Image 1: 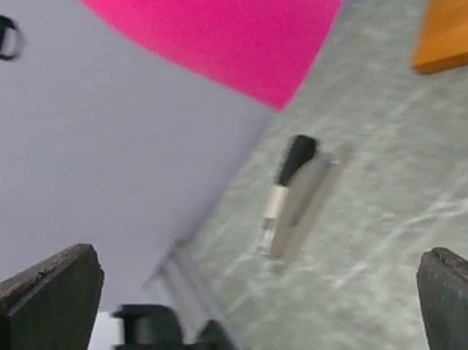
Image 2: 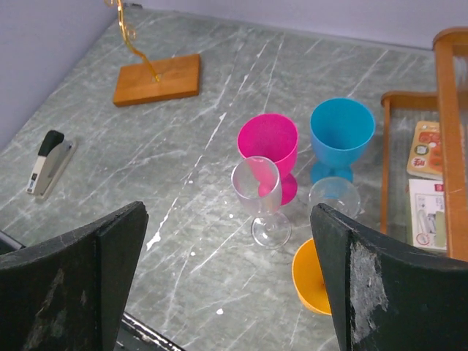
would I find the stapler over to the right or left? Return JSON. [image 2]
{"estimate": "left"}
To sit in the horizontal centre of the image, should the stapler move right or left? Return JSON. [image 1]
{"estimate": "left"}
